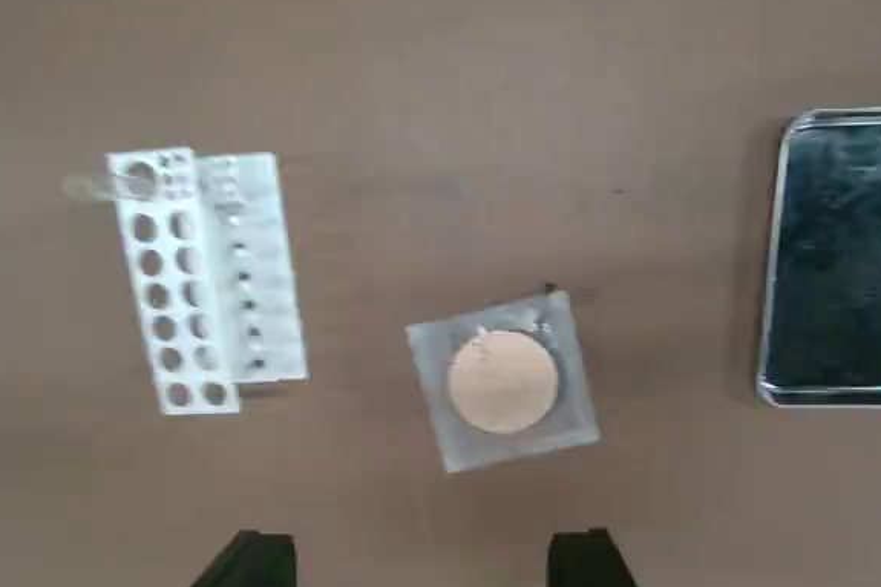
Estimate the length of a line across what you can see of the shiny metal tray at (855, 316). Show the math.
Physical size ≈ 26.6 cm
Opposite edges: (853, 111), (853, 405)
Size in the image = 405 − 111 = 294 px
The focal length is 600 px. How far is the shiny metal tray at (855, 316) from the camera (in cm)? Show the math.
Depth = focal length × physical size ÷ size in the image = 600 × 26.6 ÷ 294 = 54.3 cm
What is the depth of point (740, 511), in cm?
60.7
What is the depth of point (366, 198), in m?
0.553
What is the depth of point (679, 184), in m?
0.529
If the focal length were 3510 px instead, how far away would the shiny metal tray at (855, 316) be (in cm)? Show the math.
Depth = focal length × physical size ÷ size in the image = 3510 × 26.6 ÷ 294 = 317.6 cm
